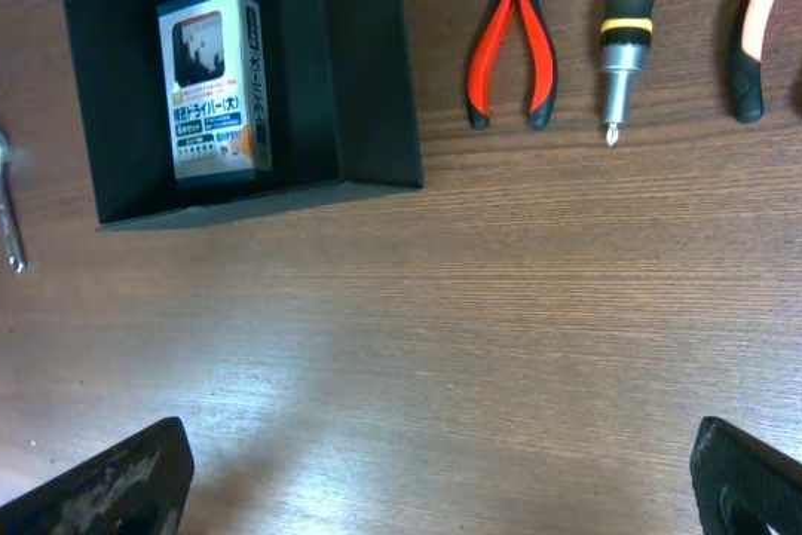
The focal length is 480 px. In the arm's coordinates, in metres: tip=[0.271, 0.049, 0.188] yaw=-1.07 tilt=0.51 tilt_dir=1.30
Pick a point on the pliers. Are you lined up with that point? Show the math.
Pliers: at (492, 36)
Spot straight below the gripper: (576, 300)
Offset right in the picture ≈ -0.047 m
Offset up in the picture ≈ 0.149 m
Picture right, in the arm's axes = (cos(yaw), sin(yaw)) = (cos(-1.07), sin(-1.07)) = (0.480, -0.877)
Picture up, in the arm's axes = (-sin(yaw), cos(yaw)) = (0.877, 0.480)
Move = offset right × picture right + offset up × picture up = -0.047 × (0.480, -0.877) + 0.149 × (0.877, 0.480) = (0.108, 0.113) m
New position = tip + move = (0.271, 0.049) + (0.108, 0.113) = (0.379, 0.162) m
Distance to move = √(0.108² + 0.113²) = 0.156 m
Lined up (within 0.02 m)? 0.156 ≥ 0.02, so no
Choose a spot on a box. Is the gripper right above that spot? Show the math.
Box: at (211, 51)
Spot straight below the gripper: (576, 300)
Offset right in the picture ≈ -0.244 m
Offset up in the picture ≈ 0.162 m
Picture right, in the arm's axes = (cos(yaw), sin(yaw)) = (cos(-1.07), sin(-1.07)) = (0.480, -0.877)
Picture up, in the arm's axes = (-sin(yaw), cos(yaw)) = (0.877, 0.480)
Move = offset right × picture right + offset up × picture up = -0.244 × (0.480, -0.877) + 0.162 × (0.877, 0.480) = (0.025, 0.292) m
New position = tip + move = (0.271, 0.049) + (0.025, 0.292) = (0.296, 0.341) m
Distance to move = √(0.025² + 0.292²) = 0.293 m
Lined up (within 0.02 m)? 0.293 ≥ 0.02, so no
